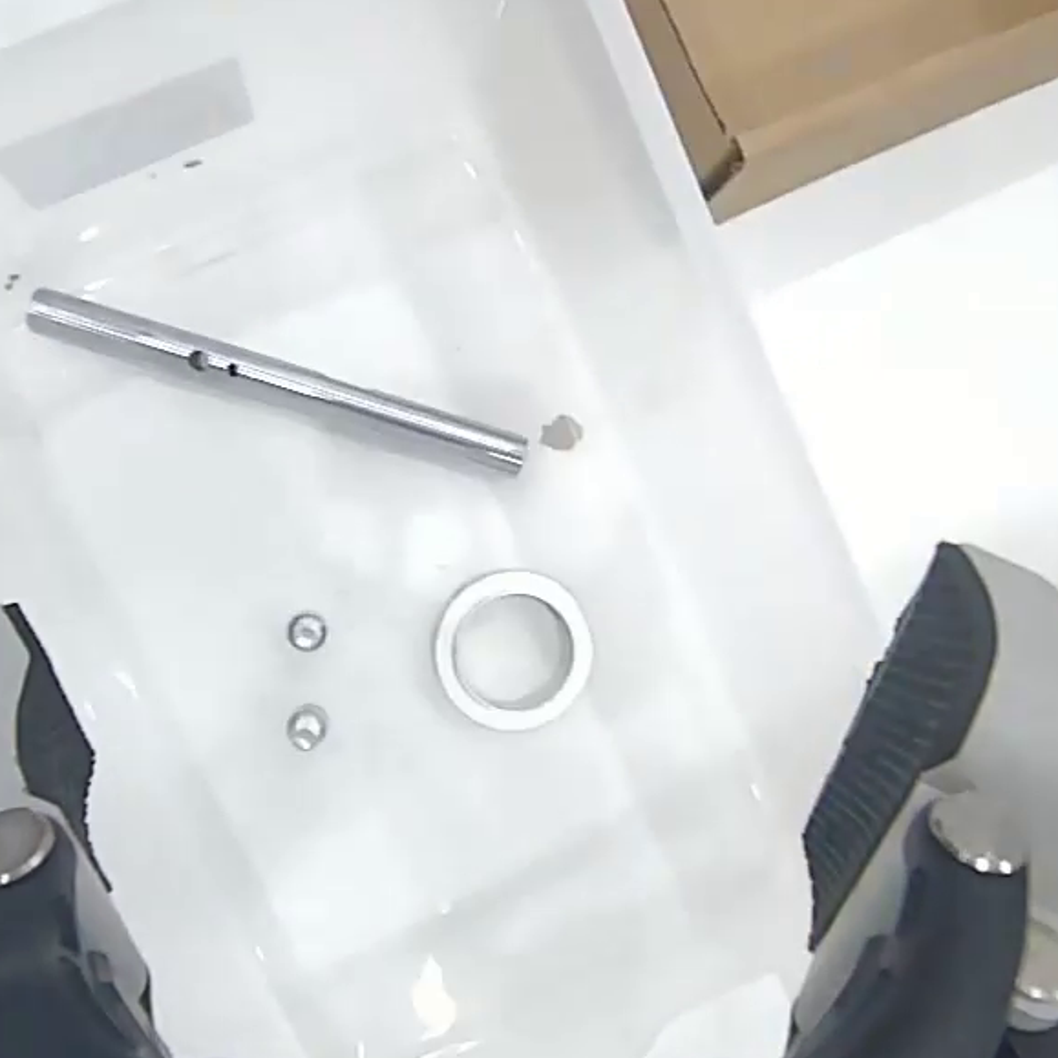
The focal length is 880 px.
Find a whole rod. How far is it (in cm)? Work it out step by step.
Pixel: (273, 384)
Opposite edges: (29, 305), (526, 454)
Span in pixels = √((526 − 29)² + (454 − 305)²) = 519 px
Actual span ≈ 15.7 cm
Distance from the camera = focal length × actual span ÷ span in pixels = 880 × 15.7 ÷ 519 = 26.6 cm
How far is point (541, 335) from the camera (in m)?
0.288
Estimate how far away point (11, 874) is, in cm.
7.7
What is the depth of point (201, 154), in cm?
27.1
